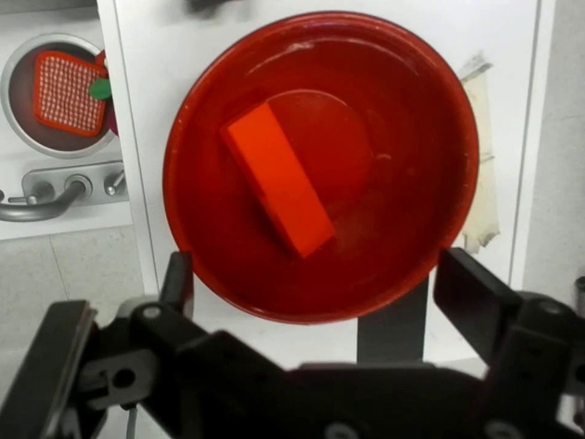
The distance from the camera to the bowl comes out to 25.2 centimetres.
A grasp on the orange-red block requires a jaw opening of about 2.9 centimetres.
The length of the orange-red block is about 8.5 centimetres.
